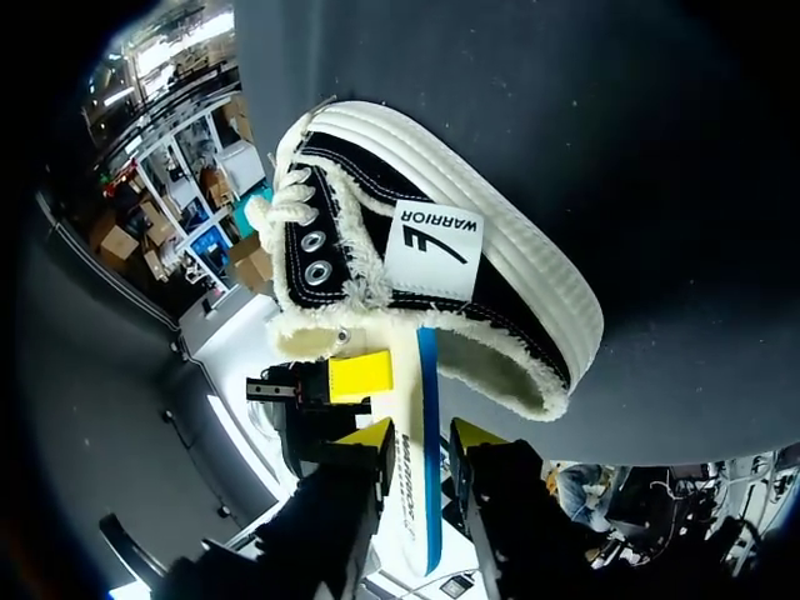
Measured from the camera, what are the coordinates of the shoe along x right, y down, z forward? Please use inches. -0.7, -1.7, 4.0
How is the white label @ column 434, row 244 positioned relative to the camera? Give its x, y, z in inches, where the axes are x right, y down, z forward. 0.2, -1.1, 3.7
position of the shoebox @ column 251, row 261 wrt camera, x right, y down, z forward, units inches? -48.2, -16.7, 64.1
